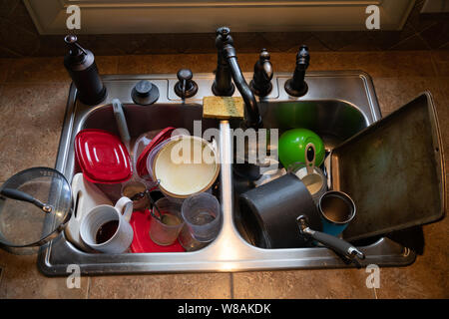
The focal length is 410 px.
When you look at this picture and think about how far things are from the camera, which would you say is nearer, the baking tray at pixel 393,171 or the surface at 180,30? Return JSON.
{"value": "baking tray at pixel 393,171"}

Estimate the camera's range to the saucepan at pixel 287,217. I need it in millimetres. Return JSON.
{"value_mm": 867}

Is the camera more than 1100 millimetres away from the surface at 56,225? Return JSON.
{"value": false}

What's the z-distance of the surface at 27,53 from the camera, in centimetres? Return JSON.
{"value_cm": 108.5}

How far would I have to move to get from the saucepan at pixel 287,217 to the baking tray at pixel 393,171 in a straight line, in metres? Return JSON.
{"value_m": 0.241}

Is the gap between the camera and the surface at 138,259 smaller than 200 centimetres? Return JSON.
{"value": true}

